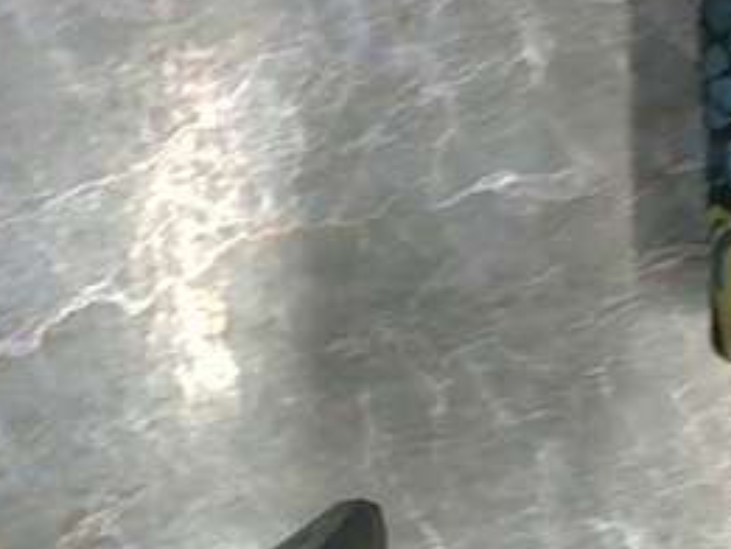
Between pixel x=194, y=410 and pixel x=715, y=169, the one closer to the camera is pixel x=715, y=169.
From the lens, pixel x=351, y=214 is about 20.4 centimetres away.
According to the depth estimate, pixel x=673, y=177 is 20.0 centimetres from the camera.
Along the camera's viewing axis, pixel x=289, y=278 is 20.6 centimetres out.
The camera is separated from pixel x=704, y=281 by 20.3 centimetres.
